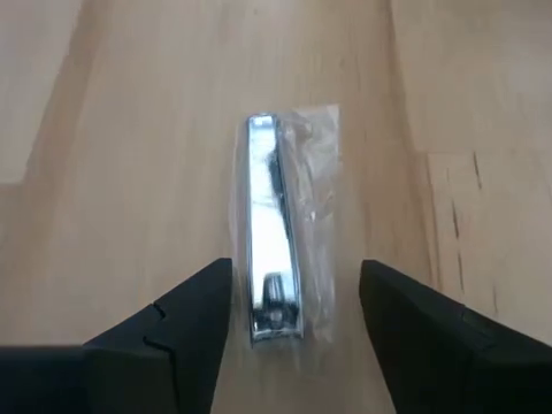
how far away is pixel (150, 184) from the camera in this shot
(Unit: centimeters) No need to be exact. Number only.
13
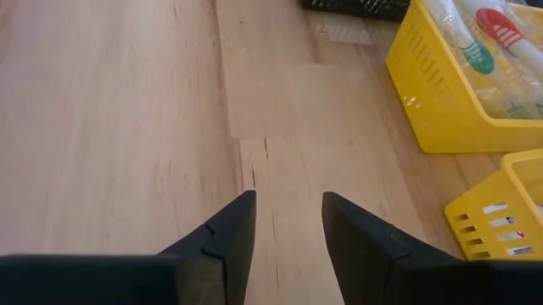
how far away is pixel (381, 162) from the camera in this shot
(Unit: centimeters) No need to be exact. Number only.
18
